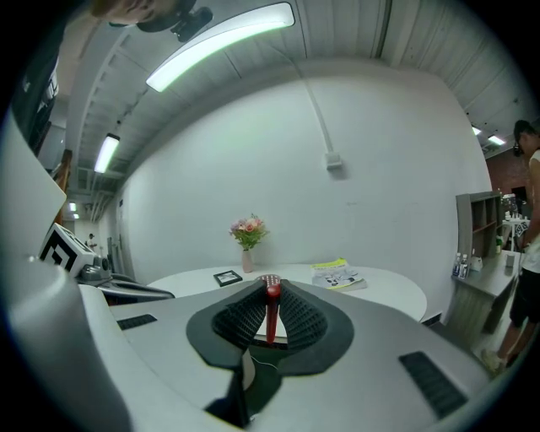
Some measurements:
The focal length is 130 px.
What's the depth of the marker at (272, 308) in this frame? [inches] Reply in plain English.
Measured from the camera, the marker at (272, 308) is 4.0 inches away.
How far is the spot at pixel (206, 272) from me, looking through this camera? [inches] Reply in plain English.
From the viewpoint of this photo, the spot at pixel (206, 272) is 29.9 inches away.
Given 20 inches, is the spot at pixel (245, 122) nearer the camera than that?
no
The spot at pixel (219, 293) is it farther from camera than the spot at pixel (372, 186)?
no
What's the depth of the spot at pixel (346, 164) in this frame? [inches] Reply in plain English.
From the look of it, the spot at pixel (346, 164) is 27.5 inches from the camera.
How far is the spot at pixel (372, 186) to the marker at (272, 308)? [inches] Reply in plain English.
The distance of the spot at pixel (372, 186) from the marker at (272, 308) is about 34.1 inches.
